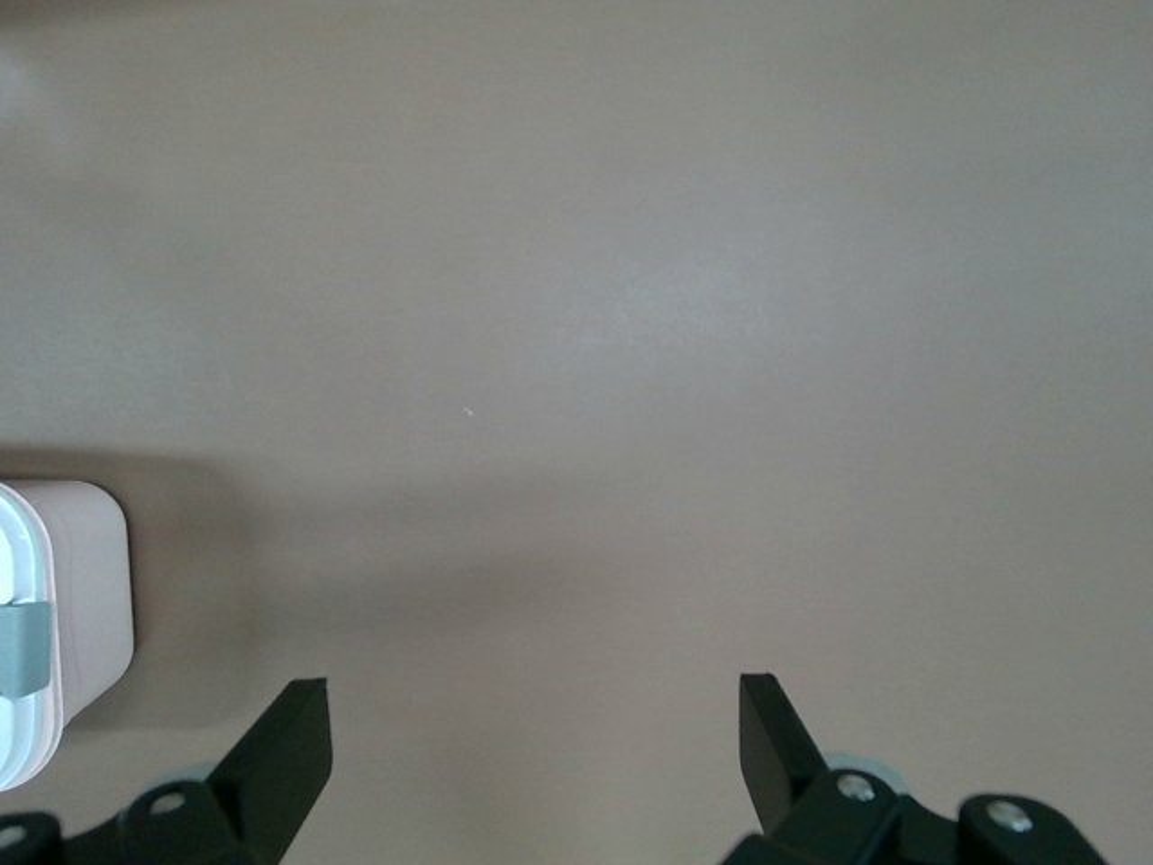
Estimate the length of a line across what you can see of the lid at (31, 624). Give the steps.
True span ≈ 19.9 cm
Opposite edges: (31, 509), (31, 775)
Span in pixels = 775 - 509 = 266 px
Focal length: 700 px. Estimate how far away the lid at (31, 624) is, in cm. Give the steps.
Depth = focal length × true span / span in pixels = 700 × 19.9 / 266 = 52.4 cm
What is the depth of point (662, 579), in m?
0.65
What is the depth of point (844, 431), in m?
0.64
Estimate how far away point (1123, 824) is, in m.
0.67
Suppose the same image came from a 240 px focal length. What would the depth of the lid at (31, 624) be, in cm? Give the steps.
Depth = focal length × true span / span in pixels = 240 × 19.9 / 266 = 18.0 cm
